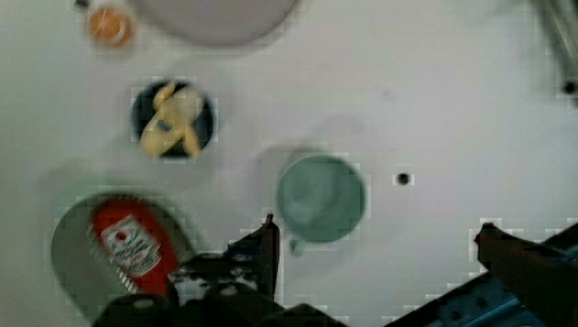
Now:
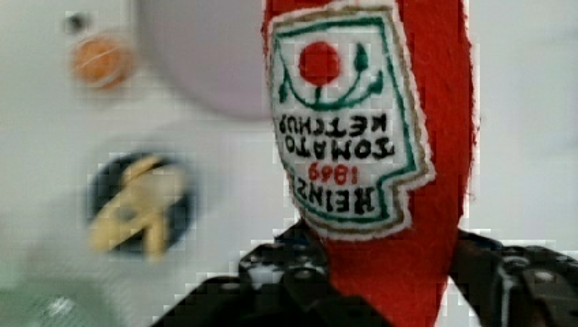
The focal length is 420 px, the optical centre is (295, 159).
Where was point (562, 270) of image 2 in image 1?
on the gripper
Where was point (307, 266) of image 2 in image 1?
on the gripper
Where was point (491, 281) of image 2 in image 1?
on the gripper
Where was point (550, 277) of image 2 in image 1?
on the gripper
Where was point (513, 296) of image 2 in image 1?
on the gripper
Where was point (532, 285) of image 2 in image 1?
on the gripper
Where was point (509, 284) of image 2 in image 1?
on the gripper
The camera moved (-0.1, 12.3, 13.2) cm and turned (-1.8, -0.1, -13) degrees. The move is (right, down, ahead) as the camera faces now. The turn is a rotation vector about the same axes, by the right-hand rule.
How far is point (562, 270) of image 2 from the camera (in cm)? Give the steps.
Match in image 1: it moves with the camera, so can't triangulate
Estimated depth: about 11.6 cm
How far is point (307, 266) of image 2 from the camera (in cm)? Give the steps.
Match in image 1: it moves with the camera, so can't triangulate
Estimated depth: about 11.7 cm
